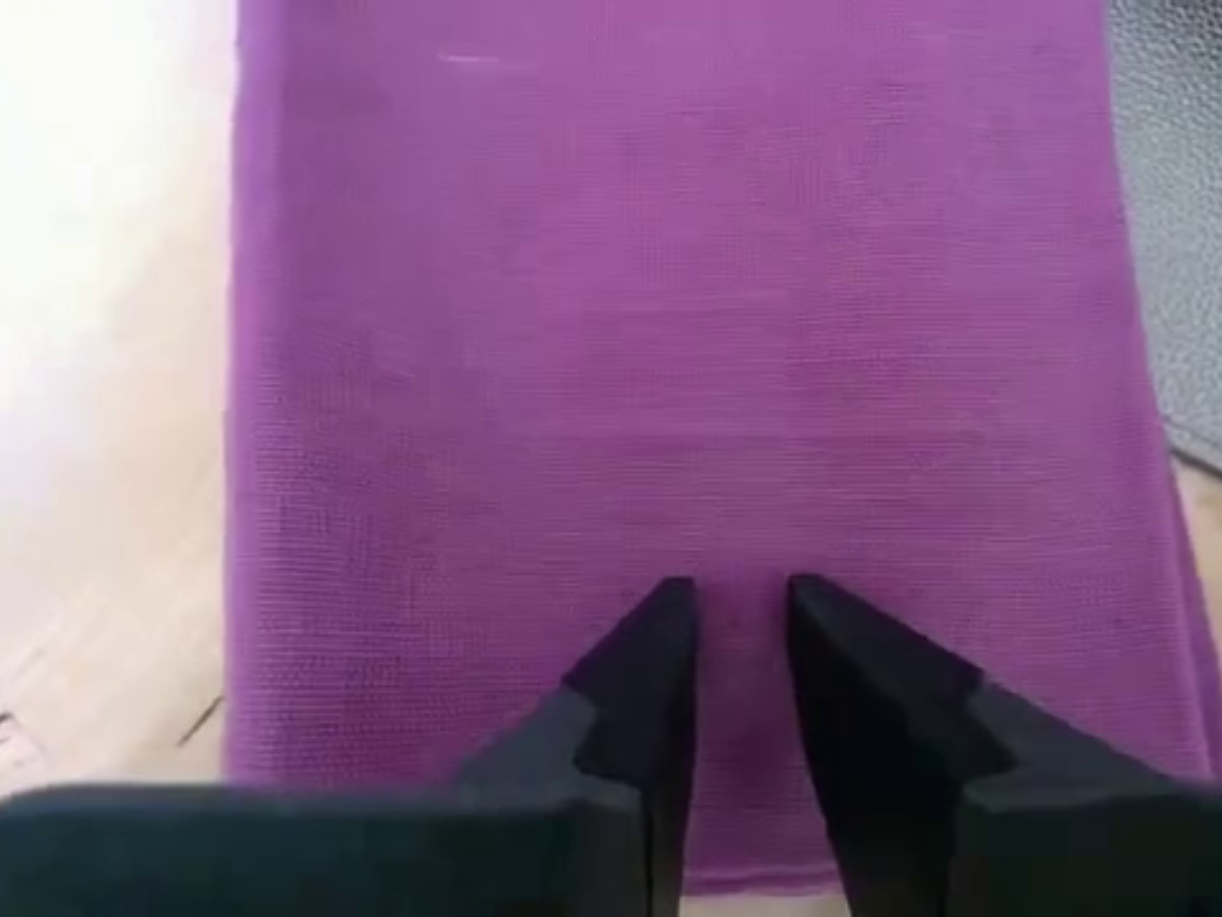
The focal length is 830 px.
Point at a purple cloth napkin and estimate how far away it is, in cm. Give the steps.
Position in the image: (688, 317)
Edge pixels: (230, 444), (1164, 444)
Size in pixels = 1164 - 230 = 934 px
Physical size: about 13.4 cm
Distance = focal length * physical size / size in pixels = 830 * 13.4 / 934 = 11.9 cm
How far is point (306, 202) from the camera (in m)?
0.12
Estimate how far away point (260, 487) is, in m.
0.11
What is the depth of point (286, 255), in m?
0.12
